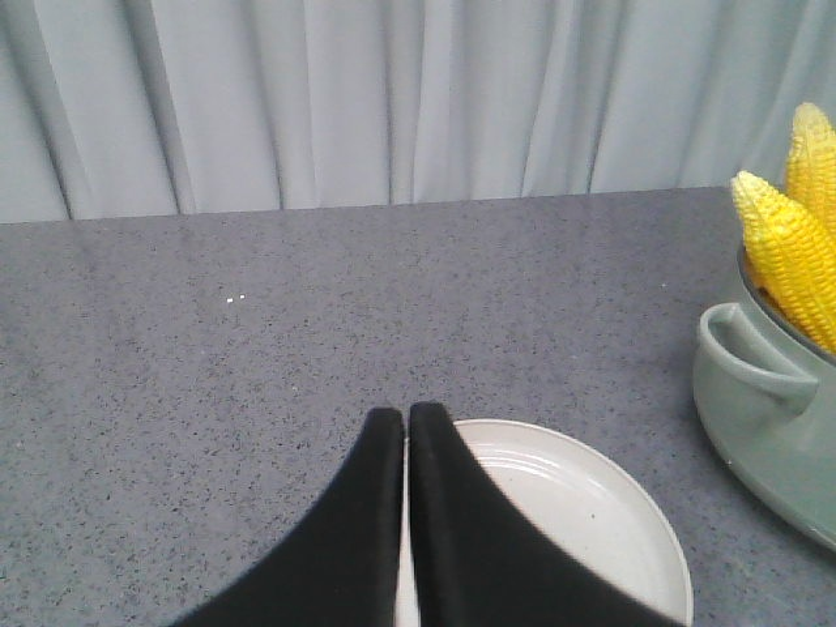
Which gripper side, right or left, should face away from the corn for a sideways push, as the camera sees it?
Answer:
Left.
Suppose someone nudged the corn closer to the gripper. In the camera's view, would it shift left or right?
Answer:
Left.
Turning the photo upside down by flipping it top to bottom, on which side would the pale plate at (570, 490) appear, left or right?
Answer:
Right.
